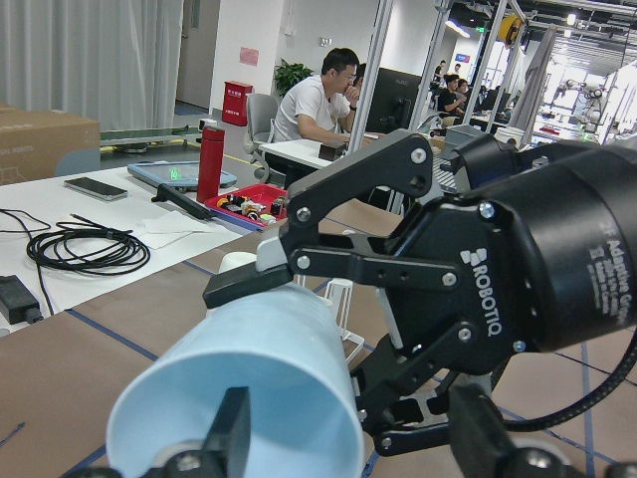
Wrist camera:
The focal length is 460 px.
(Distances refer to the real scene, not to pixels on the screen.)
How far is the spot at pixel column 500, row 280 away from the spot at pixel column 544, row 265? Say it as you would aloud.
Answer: One inch
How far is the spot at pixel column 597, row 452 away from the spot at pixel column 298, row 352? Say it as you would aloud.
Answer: Twenty-six inches
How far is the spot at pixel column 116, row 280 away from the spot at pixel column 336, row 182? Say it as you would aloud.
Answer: Thirty-three inches
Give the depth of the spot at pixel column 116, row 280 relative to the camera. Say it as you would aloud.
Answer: Thirty-six inches
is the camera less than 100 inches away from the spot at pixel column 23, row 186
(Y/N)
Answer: Y
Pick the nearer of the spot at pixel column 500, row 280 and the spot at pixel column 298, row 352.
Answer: The spot at pixel column 298, row 352
